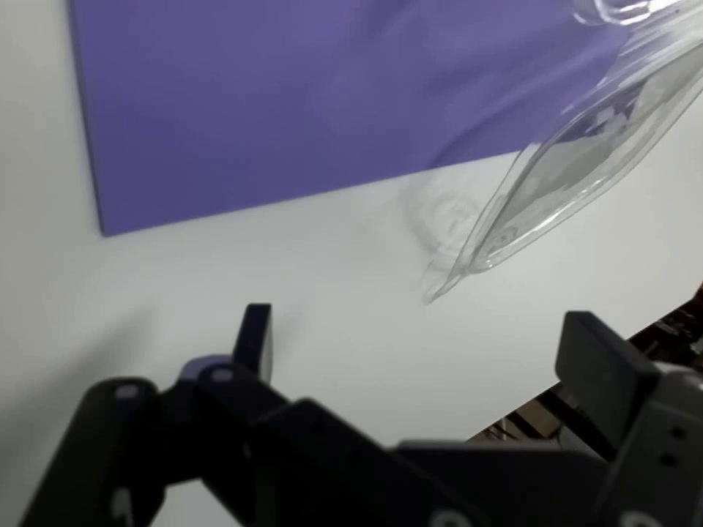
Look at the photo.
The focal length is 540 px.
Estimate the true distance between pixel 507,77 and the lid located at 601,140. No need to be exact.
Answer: about 0.12 metres
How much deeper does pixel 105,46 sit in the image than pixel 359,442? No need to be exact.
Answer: about 0.07 metres
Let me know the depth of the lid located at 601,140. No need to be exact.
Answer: about 0.36 metres
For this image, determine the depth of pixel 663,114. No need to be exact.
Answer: about 0.38 metres
